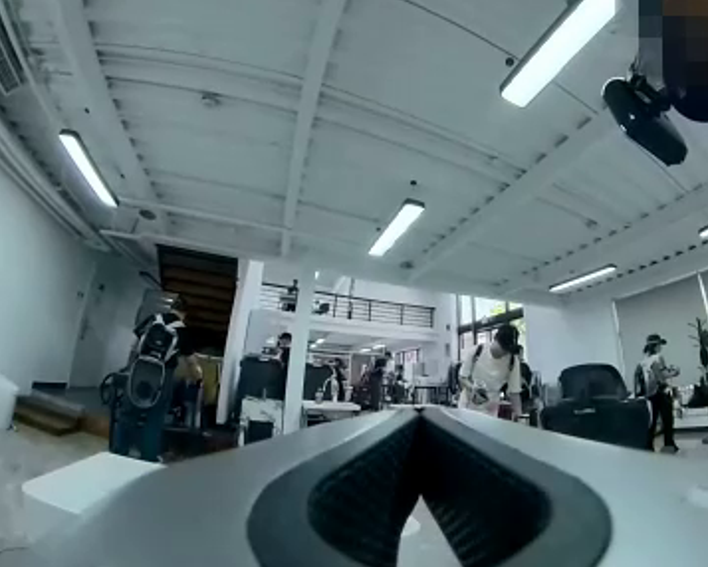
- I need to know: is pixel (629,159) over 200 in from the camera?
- no
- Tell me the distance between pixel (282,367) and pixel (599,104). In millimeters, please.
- 4593 mm
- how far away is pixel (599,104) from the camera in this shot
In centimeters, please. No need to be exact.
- 145 cm
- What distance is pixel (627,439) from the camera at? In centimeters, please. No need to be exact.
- 89 cm
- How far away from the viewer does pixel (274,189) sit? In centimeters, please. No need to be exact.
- 313 cm
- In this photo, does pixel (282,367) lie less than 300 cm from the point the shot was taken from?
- no
